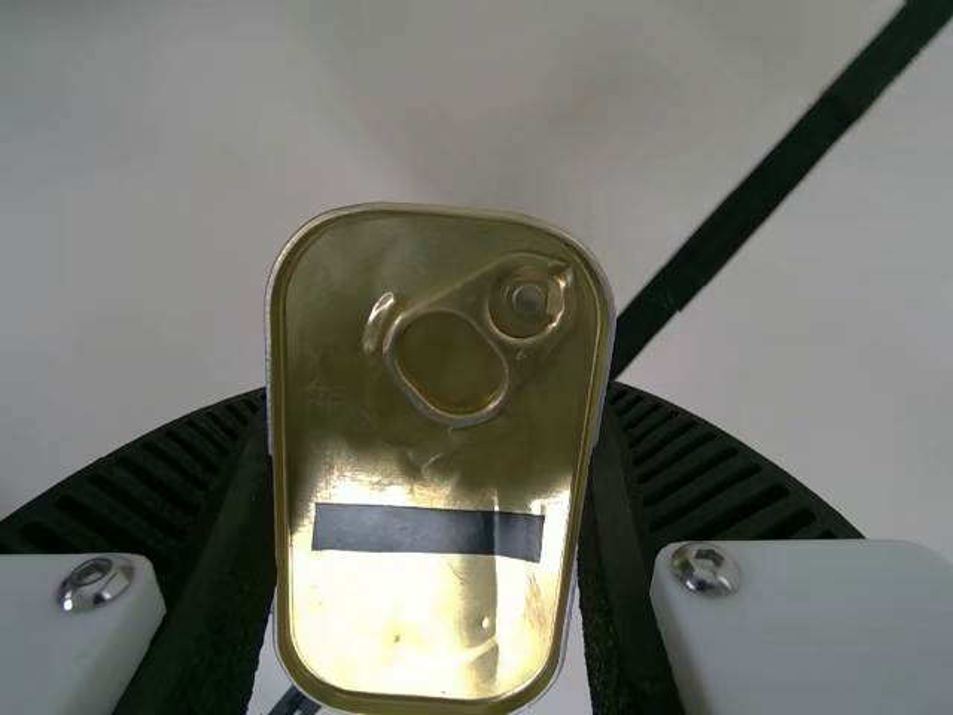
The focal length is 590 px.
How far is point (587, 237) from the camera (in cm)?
24.0
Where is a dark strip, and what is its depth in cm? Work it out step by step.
Pixel: (346, 528)
Edges: (315, 526), (541, 537)
Span in pixels = sqrt((541 - 315)^2 + (537 - 526)^2) = 226 px
Real span: about 3.8 cm
Distance = focal length * real span / span in pixels = 590 * 3.8 / 226 = 9.9 cm
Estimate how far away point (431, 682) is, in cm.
10.1
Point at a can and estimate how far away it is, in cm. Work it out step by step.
Pixel: (441, 335)
Edges: (273, 459), (587, 459)
Span in pixels = 587 - 273 = 314 px
Real span: about 5.2 cm
Distance = focal length * real span / span in pixels = 590 * 5.2 / 314 = 9.8 cm
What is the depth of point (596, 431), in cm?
9.7
